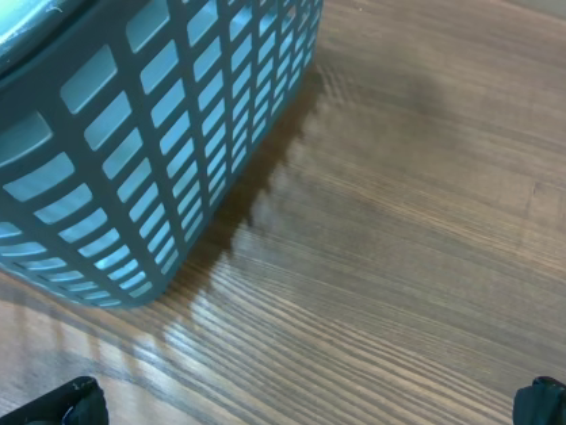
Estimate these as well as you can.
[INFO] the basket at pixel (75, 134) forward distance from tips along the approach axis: 9.6 cm.
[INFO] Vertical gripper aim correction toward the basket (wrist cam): Up.
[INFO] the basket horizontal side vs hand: Left.
